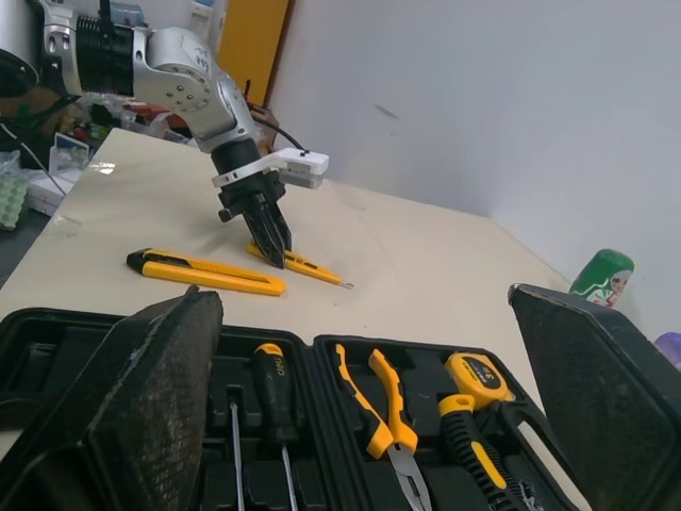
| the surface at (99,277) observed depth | 0.36 meters |
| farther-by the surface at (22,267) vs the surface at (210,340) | 0.25 meters |
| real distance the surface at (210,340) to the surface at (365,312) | 0.37 meters |
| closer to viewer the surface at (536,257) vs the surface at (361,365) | the surface at (361,365) |
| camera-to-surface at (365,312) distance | 0.46 meters |
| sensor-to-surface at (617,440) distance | 0.06 meters |
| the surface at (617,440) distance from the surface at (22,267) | 0.41 meters |
